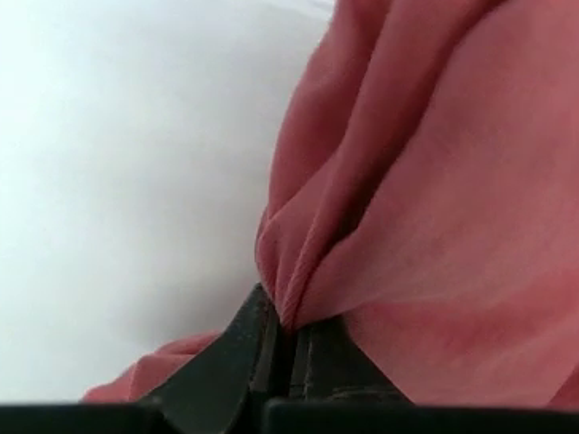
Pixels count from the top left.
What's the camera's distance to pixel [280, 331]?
Roughly 11.1 cm.
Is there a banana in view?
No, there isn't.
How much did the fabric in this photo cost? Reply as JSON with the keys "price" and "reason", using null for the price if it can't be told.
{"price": null, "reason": "The photo does not show what the fabric cost."}
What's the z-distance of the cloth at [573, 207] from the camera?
Looks like 16.2 cm.
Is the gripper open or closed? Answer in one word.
Closed
